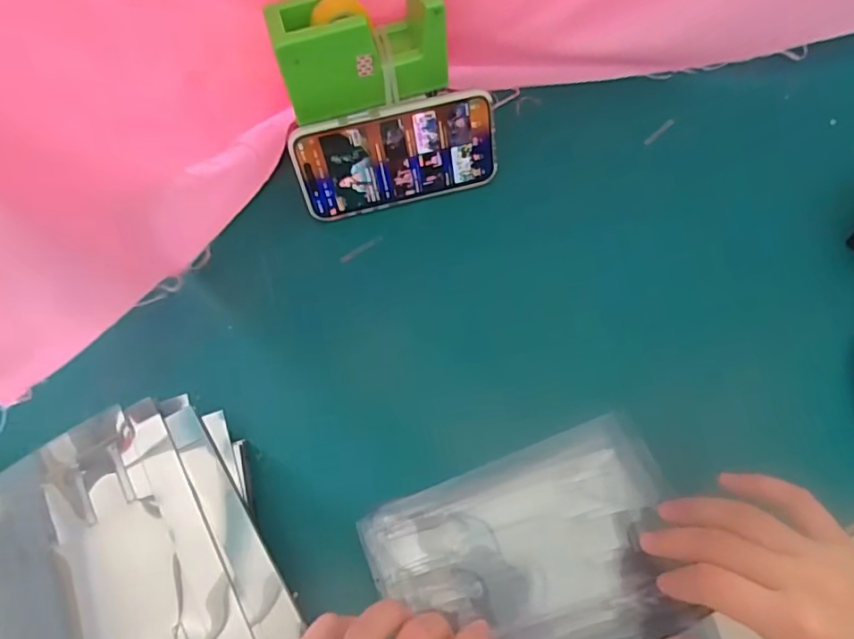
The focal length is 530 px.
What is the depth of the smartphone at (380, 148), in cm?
42.9
